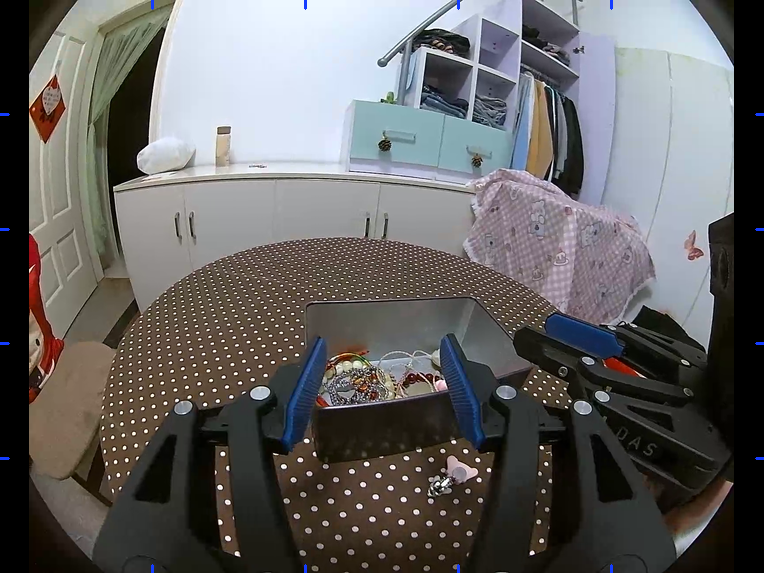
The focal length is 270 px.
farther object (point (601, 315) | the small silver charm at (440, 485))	Point (601, 315)
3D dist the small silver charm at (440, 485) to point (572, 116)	158 centimetres
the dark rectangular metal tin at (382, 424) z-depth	13 centimetres
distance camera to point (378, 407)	12 centimetres
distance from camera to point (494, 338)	19 centimetres
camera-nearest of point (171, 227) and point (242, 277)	Point (242, 277)
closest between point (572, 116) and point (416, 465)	Point (416, 465)
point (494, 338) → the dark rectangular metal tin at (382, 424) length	11 centimetres
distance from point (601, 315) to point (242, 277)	120 centimetres
